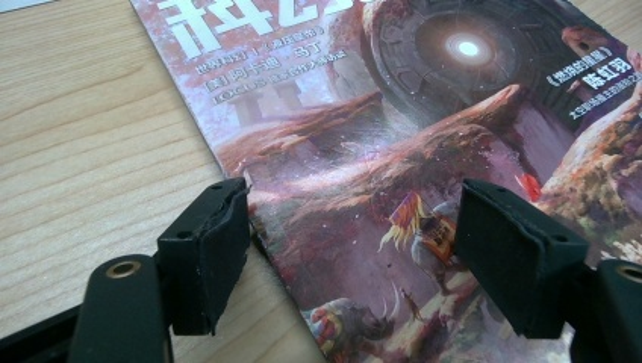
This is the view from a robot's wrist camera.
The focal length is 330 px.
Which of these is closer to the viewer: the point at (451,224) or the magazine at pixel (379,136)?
point at (451,224)
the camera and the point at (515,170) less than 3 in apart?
No.
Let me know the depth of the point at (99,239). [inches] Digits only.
4
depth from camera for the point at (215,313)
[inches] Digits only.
3
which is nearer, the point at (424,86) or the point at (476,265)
point at (476,265)
